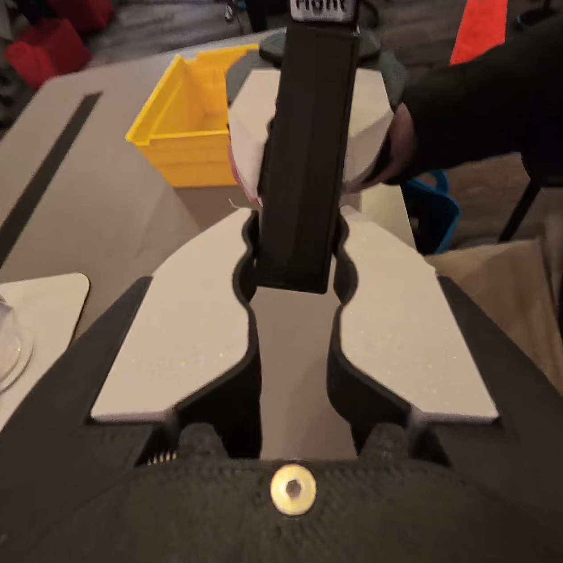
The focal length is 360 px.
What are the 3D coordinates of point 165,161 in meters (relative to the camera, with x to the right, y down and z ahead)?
(-0.158, -0.169, 0.487)

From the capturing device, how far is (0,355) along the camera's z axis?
44.4 centimetres

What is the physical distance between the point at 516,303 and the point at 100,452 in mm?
400

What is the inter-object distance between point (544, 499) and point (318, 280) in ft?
0.238

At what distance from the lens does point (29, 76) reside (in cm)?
237.2

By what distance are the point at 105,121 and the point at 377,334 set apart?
0.793m

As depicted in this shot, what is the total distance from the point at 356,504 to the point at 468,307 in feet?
0.171

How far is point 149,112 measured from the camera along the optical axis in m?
0.490

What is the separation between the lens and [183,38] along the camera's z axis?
8.102 ft

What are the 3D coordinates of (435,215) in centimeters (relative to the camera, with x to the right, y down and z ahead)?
(44.3, -19.5, 99.5)

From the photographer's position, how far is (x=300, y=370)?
0.364 meters

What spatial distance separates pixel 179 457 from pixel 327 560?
0.085ft

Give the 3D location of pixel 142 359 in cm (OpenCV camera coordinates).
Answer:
(-2.7, 1.5, 7.5)

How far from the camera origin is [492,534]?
1.88 inches

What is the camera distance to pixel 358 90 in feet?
0.541

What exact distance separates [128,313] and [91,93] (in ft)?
2.941

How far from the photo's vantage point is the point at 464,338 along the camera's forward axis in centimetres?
7.6

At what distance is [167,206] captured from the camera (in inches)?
20.82
